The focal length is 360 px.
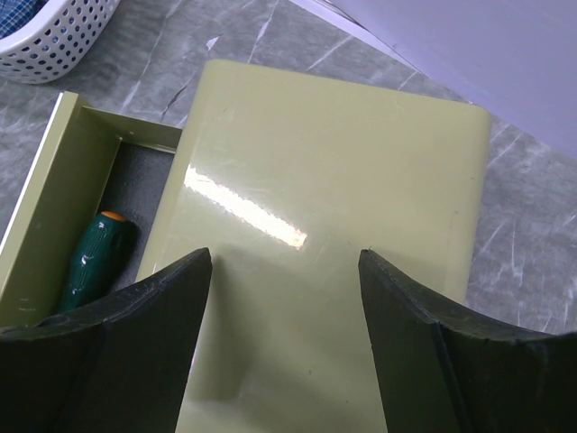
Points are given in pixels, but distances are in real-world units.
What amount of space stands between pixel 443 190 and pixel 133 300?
129mm

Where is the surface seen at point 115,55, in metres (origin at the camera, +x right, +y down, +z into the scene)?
(-0.190, -0.168, 0.370)

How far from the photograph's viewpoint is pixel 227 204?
6.31 inches

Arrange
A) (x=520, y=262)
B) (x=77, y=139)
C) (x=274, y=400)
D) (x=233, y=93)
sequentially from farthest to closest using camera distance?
(x=520, y=262)
(x=77, y=139)
(x=233, y=93)
(x=274, y=400)

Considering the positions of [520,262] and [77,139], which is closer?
[77,139]

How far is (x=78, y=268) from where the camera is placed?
23.8cm

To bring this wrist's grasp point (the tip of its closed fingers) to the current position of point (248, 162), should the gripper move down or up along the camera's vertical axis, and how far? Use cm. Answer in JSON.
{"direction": "up", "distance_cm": 4.2}

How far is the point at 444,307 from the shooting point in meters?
0.09

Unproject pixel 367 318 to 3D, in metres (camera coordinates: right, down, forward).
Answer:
(0.027, 0.039, 0.131)

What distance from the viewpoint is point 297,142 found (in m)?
0.16

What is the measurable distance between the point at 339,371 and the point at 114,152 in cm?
23.8

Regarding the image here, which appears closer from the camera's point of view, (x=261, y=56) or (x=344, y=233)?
(x=344, y=233)

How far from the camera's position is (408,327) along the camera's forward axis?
84 millimetres

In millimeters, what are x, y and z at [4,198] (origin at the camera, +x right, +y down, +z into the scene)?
(-284, -16, 341)

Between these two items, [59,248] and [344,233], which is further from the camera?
[59,248]

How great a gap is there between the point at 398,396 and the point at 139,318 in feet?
0.23

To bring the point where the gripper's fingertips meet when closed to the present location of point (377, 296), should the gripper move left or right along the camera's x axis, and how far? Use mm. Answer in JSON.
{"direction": "right", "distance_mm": 32}

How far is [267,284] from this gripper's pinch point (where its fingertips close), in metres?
0.01

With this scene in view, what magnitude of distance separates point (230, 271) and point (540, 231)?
1.150 ft

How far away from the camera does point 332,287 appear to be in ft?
0.49

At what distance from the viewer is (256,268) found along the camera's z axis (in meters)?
0.15

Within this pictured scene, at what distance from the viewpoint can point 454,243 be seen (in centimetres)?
15.2

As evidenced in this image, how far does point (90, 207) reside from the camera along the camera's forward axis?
0.868 ft

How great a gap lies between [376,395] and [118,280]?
20.3 cm

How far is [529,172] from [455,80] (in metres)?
0.13

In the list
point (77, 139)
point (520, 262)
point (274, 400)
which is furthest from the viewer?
point (520, 262)

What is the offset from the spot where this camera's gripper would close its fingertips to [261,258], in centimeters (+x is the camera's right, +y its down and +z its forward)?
(-1.0, 0.0, 0.5)
